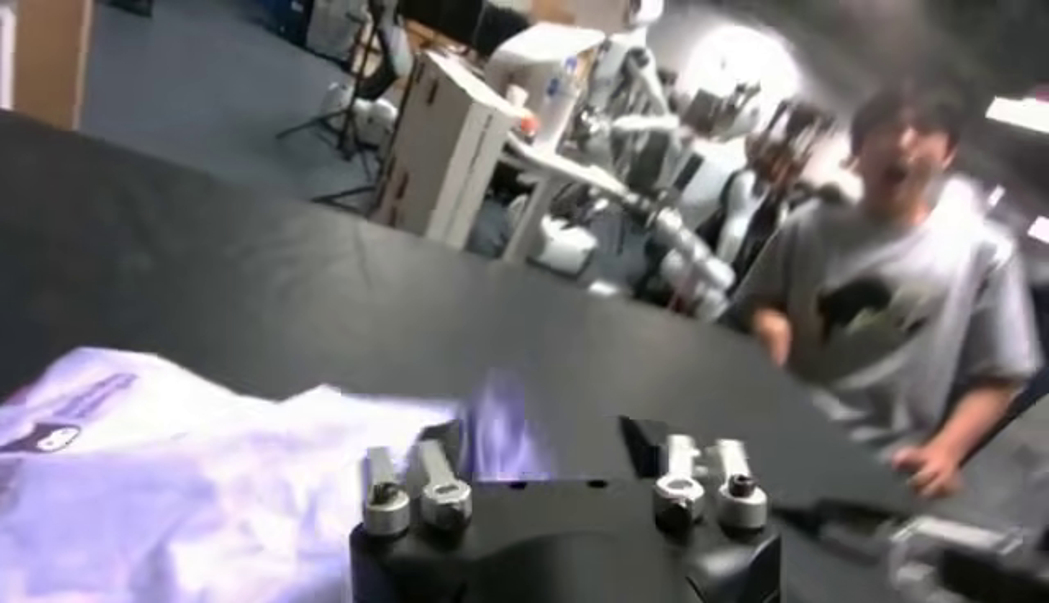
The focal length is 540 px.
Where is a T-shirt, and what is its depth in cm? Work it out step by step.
Position in the image: (902, 299)
Opposite edges: (808, 206), (969, 381)
Size in the image = √((969 − 808)² + (381 − 206)²) = 238 px
True size ≈ 48.7 cm
Distance = focal length × true size / size in the image = 540 × 48.7 / 238 = 110.5 cm
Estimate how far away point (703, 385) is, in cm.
63.9
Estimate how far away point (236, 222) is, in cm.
48.3
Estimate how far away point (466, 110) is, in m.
1.27
